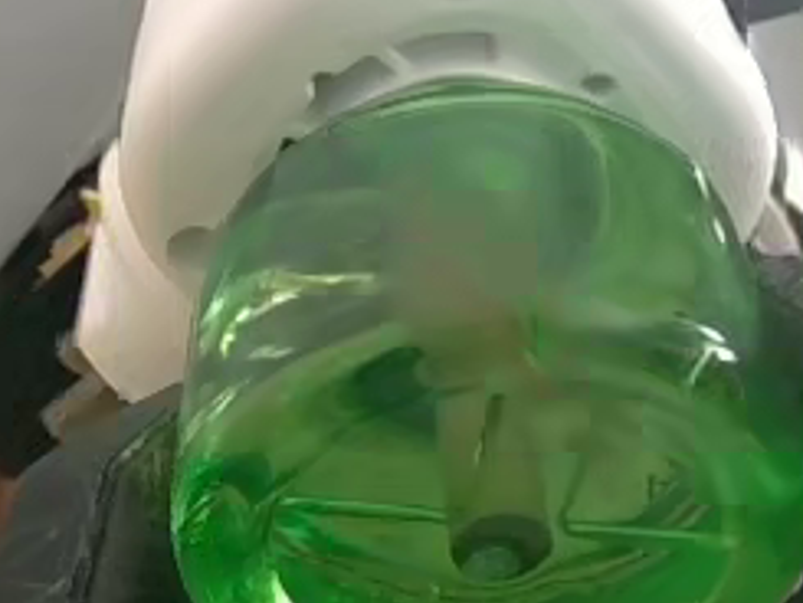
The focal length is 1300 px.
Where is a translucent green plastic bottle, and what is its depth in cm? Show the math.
Position in the image: (499, 483)
Opposite edges: (175, 513), (759, 315)
Span in the image = sqrt((759 - 175)^2 + (513 - 315)^2) = 617 px
True span: about 4.2 cm
Depth = focal length * true span / span in the image = 1300 * 4.2 / 617 = 8.8 cm
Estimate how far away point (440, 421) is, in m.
0.087
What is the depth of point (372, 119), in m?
0.099
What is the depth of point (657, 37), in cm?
11.0
